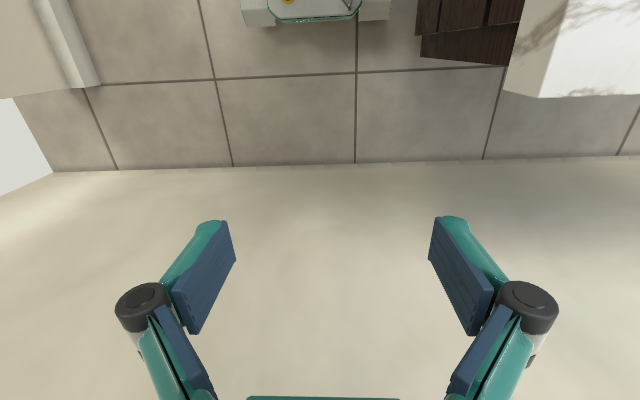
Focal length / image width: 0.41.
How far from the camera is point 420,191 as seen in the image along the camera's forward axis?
1054 millimetres

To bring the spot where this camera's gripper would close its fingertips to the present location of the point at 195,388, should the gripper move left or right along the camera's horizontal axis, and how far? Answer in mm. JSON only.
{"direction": "left", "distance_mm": 36}

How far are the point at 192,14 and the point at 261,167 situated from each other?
65.9cm

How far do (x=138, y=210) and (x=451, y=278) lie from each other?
116.9 cm

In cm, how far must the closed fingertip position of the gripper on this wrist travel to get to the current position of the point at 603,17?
39.9

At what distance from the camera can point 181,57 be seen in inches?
45.00

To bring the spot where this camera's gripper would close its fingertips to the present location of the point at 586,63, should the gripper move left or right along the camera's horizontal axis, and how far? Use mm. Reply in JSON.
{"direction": "right", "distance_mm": 300}

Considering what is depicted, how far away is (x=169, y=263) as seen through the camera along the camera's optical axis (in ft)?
2.477

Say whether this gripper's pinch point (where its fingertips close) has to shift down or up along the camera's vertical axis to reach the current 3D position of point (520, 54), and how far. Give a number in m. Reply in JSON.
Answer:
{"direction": "up", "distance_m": 0.211}

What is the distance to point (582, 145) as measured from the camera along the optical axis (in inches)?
49.39

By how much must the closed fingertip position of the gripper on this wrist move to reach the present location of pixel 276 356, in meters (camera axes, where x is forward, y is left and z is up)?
(0.376, 0.085, -0.271)

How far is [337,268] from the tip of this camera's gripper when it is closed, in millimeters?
595

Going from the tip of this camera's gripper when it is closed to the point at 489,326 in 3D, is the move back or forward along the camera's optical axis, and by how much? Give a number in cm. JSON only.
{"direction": "back", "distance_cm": 5.9}

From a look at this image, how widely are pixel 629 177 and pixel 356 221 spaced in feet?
3.653

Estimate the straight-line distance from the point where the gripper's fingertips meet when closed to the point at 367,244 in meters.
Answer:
0.674

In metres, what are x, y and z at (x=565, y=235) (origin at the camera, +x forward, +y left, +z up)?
(0.781, -0.695, -0.101)

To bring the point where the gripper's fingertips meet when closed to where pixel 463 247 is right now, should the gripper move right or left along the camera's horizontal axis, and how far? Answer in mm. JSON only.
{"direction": "right", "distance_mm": 50}

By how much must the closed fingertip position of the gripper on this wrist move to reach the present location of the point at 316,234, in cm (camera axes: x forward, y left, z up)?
(70.6, 1.5, -8.7)

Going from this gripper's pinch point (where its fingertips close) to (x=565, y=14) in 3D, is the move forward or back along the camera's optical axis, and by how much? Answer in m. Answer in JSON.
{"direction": "forward", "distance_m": 0.159}

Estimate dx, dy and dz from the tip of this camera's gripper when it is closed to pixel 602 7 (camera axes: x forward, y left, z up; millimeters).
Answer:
(155, -292, 221)
